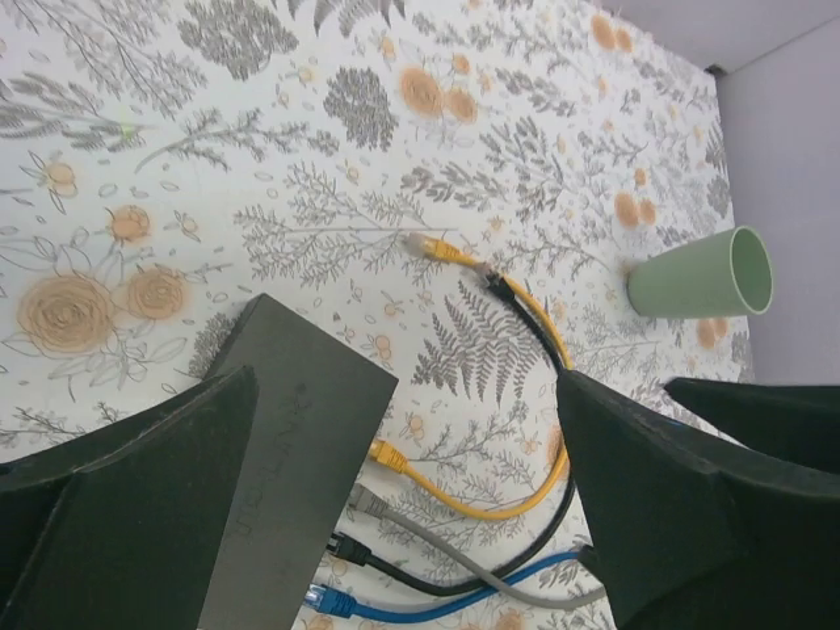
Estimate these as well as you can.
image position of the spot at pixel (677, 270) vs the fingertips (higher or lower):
higher
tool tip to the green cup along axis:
22.3 cm
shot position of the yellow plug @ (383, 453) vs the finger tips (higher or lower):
lower
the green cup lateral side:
right
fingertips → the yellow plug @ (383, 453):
18.0 cm
